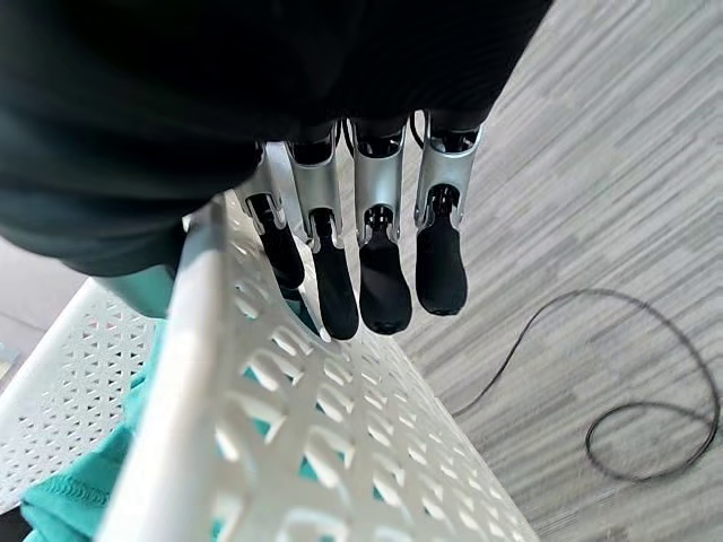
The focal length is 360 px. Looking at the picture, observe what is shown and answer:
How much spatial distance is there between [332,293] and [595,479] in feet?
2.229

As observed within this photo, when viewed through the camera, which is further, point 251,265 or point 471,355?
point 471,355

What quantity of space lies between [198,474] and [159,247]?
0.171 ft

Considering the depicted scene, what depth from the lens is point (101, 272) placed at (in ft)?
0.262

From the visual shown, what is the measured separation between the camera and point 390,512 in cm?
7.7

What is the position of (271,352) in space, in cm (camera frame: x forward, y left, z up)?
(7.7, 1.6, -1.4)

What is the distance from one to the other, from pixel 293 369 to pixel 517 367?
80.7 cm

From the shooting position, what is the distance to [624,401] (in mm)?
597

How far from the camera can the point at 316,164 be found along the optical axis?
111 millimetres

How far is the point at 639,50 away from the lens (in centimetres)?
94.4

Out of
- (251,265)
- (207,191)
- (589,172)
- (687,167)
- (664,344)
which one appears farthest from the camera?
(589,172)

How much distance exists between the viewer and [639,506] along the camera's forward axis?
0.513 m

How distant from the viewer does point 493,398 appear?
777 mm

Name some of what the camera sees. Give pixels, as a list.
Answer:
- basket wall (339,452)

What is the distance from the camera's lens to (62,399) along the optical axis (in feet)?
0.775

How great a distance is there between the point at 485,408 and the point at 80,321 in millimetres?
769

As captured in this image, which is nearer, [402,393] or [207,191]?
[207,191]

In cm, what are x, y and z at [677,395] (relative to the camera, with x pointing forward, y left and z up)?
(54.7, -51.5, -16.6)
